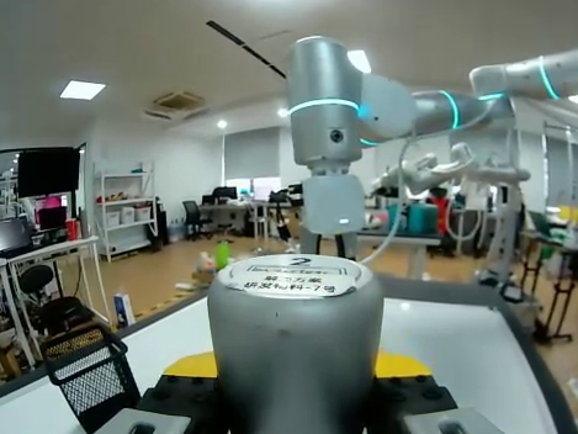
Prompt: Where along the depth axis is the spot at pixel <243, 310>, counting from the camera?
Response: Around 61 millimetres

Prompt: I need to know which is nearer the camera, the spot at pixel <211, 273> or the spot at pixel <131, 403>.
Response: The spot at pixel <131, 403>

Prompt: depth of the probe seen at <293, 344>
Response: Around 57 millimetres

Prompt: If I drew a straight line from the probe seen at <293, 344> to the spot at pixel <383, 27>, how long would it be?
Response: Around 2826 millimetres

